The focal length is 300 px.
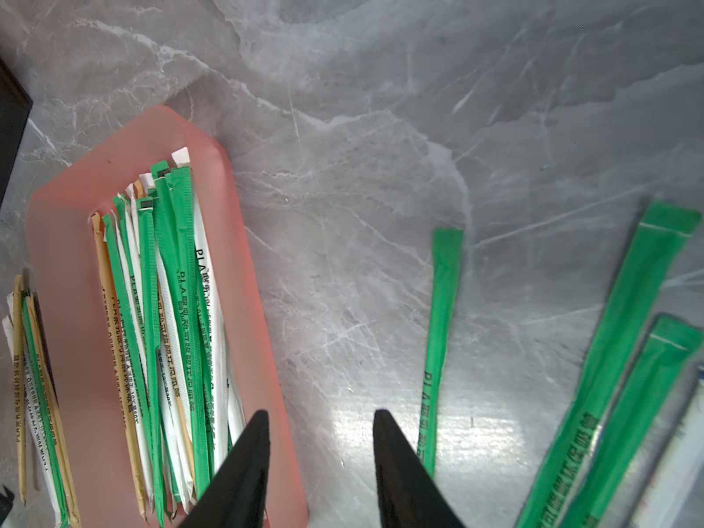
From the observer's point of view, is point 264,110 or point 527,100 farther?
point 264,110

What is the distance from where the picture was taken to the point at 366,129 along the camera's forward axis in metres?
0.162

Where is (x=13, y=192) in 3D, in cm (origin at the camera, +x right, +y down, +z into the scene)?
(-37.9, -7.4, 29.1)

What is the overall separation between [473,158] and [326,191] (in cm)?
7.7

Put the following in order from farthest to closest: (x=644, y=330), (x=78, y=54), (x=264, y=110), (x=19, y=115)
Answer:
(x=19, y=115) > (x=78, y=54) > (x=264, y=110) > (x=644, y=330)

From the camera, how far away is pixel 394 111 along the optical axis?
0.514 ft

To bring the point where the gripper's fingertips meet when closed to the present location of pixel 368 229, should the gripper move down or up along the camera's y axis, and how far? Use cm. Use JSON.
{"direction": "up", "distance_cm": 6.7}

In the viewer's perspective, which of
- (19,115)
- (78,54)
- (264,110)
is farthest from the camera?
(19,115)

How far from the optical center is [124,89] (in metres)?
0.222

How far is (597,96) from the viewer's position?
131mm

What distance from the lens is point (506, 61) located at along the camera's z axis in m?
0.140

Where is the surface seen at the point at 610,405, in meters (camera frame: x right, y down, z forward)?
(0.109, 0.056, 0.139)

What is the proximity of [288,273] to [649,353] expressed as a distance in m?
0.169

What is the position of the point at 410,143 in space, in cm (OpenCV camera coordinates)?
(2.9, -5.8, 15.5)

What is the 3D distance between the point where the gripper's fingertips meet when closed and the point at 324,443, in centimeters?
10.3

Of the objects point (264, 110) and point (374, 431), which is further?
point (264, 110)

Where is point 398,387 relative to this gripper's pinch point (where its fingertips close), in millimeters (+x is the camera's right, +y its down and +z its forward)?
(34, 14, 70)

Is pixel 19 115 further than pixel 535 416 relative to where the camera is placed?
Yes

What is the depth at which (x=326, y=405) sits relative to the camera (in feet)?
0.592

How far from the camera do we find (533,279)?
0.143 meters

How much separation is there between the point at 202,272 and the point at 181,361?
0.063 meters

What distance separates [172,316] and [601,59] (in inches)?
10.47

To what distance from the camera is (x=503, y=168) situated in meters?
0.143

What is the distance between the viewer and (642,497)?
5.41 inches

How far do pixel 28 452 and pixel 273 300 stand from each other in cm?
40.3

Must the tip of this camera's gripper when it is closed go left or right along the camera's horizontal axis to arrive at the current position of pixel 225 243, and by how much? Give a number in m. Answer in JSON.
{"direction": "left", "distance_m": 0.065}

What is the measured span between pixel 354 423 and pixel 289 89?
190mm
